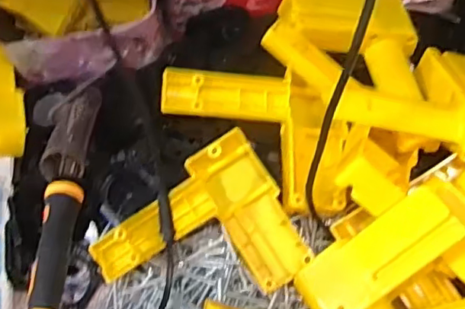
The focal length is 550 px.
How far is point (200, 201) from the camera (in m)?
0.394
